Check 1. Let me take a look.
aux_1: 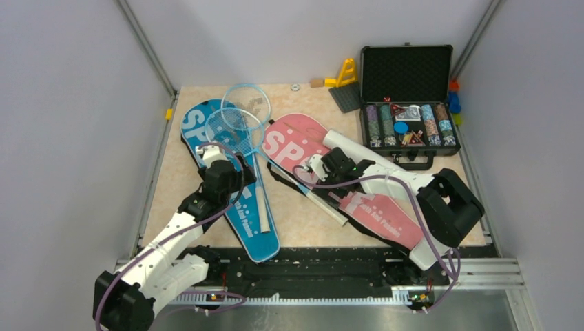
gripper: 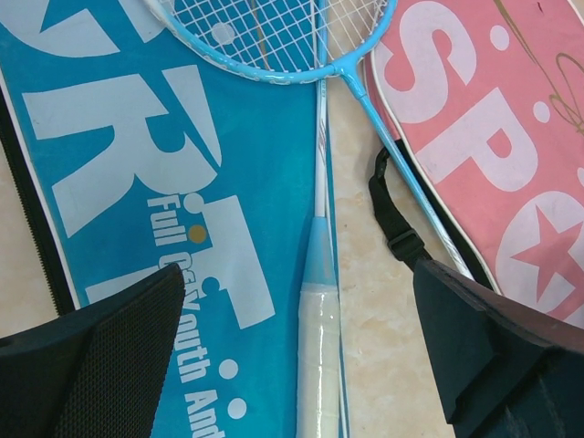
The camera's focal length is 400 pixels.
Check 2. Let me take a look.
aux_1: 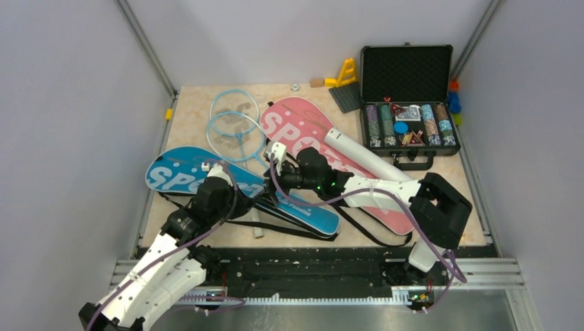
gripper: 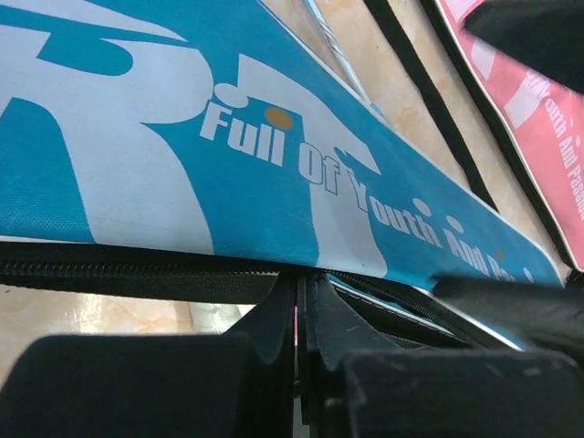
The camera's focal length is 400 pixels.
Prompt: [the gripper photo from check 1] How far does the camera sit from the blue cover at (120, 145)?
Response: That's 24.6 cm.

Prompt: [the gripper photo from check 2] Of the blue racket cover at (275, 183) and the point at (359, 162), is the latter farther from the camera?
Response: Yes

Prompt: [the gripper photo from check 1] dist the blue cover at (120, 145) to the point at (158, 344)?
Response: 16.8 cm or so.

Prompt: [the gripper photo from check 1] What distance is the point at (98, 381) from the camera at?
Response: Depth: 8.6 cm.

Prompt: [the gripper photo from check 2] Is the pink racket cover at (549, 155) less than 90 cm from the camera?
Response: Yes

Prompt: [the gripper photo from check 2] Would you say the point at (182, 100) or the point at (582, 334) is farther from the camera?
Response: The point at (182, 100) lies farther out.

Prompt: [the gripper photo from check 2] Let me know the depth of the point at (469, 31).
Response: Roughly 12.2 cm.

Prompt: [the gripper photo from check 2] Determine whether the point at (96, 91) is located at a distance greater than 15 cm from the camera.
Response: No

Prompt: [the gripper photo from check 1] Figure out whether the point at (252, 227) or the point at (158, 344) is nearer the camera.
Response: Pretty sure it's the point at (158, 344).

